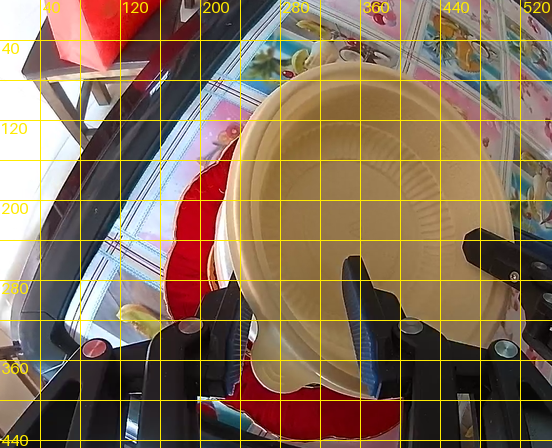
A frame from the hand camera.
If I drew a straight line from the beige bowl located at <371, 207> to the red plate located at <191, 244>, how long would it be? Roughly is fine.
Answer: 4 inches
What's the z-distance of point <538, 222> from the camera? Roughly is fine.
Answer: 11 inches
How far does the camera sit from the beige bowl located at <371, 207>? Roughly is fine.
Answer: 6 inches
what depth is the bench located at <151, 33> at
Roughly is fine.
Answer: 21 inches
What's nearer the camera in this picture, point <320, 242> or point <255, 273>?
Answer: point <255, 273>
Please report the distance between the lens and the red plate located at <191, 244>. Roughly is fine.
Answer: 7 inches
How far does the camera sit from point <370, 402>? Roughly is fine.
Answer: 6 inches
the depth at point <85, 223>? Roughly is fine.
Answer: 8 inches
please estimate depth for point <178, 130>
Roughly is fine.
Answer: 9 inches
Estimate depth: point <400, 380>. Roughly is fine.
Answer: 3 inches
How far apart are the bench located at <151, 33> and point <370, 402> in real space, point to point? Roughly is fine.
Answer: 26 inches
